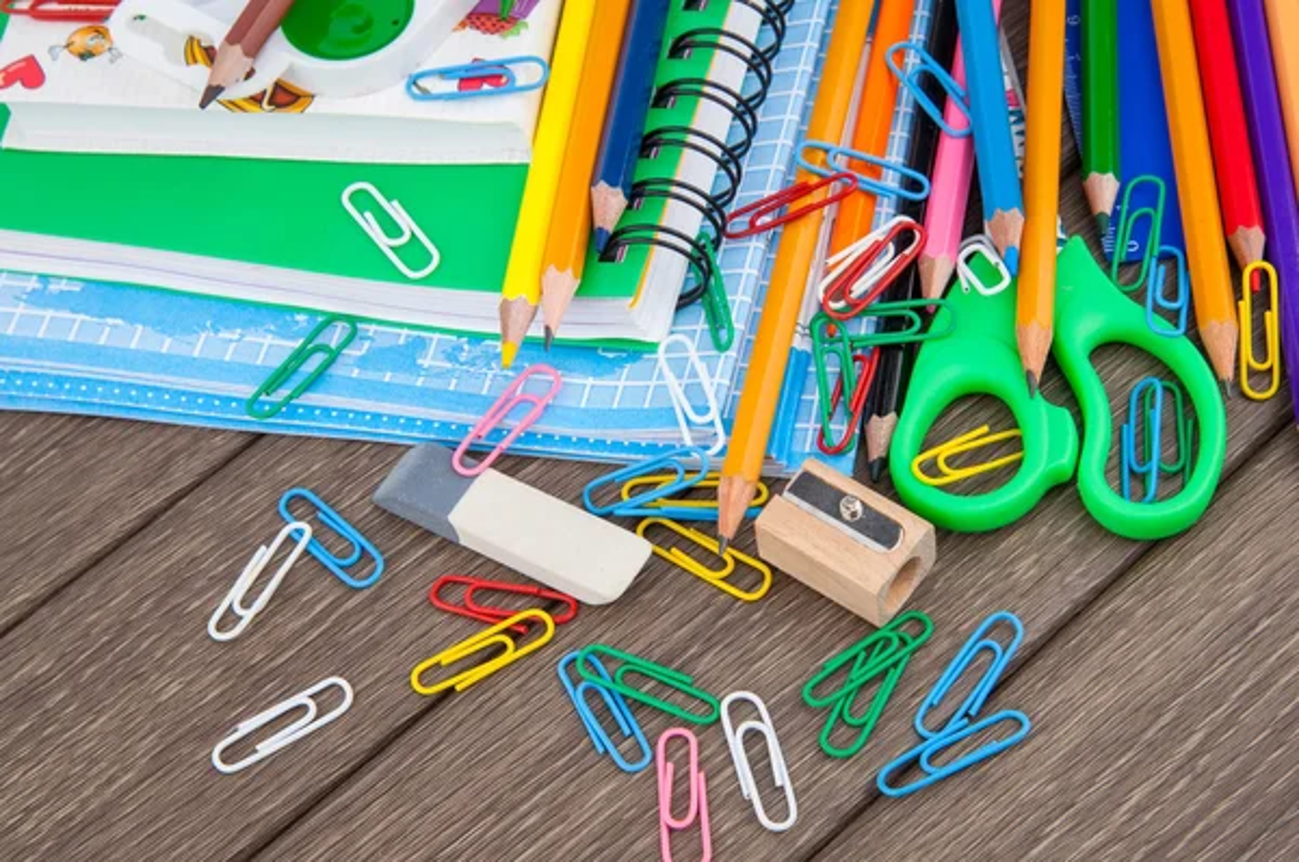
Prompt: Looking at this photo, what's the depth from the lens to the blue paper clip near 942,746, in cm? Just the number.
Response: 40.7

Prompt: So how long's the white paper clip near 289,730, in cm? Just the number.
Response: 2.8

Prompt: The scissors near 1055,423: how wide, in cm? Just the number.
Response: 5.6

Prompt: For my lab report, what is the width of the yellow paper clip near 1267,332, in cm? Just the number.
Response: 0.7

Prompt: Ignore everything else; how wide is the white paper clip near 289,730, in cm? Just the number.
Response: 0.7

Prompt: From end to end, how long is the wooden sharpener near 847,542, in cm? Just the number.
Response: 2.9

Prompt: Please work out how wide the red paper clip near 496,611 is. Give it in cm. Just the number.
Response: 0.8

